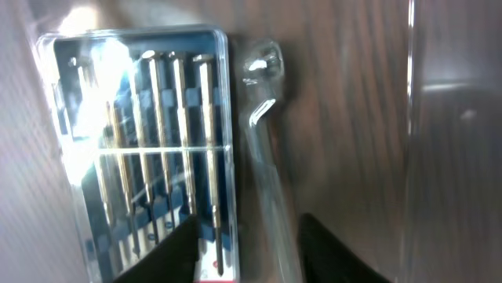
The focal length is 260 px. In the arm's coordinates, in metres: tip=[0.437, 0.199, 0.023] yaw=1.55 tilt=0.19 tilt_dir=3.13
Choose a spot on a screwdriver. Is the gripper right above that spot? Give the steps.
Screwdriver: at (152, 55)
Where the gripper would land: (248, 197)
Offset right in the picture ≈ -0.040 m
Offset up in the picture ≈ 0.065 m
Picture right, in the arm's axes = (cos(yaw), sin(yaw)) = (cos(1.55), sin(1.55)) = (0.021, 1.000)
Picture up, in the arm's axes = (-sin(yaw), cos(yaw)) = (-1.000, 0.021)
Move = offset right · picture right + offset up · picture up = -0.040 · (0.021, 1.000) + 0.065 · (-1.000, 0.021) = (-0.066, -0.039) m
Goal = tip + move = (0.437, 0.199) + (-0.066, -0.039) = (0.371, 0.160) m
Length of the move = √((-0.066)² + (-0.039)²) = 0.077 m
Lined up (within 0.02 m)? 0.077 ≥ 0.02, so no
